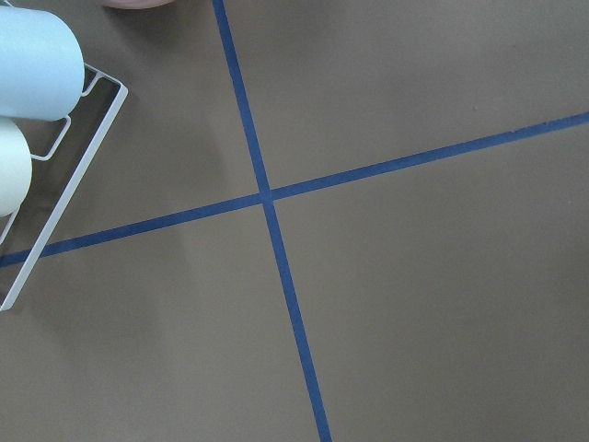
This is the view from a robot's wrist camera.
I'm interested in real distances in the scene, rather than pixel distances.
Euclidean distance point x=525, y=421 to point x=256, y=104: 37 cm
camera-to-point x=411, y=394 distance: 38 cm
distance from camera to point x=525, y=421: 38 cm
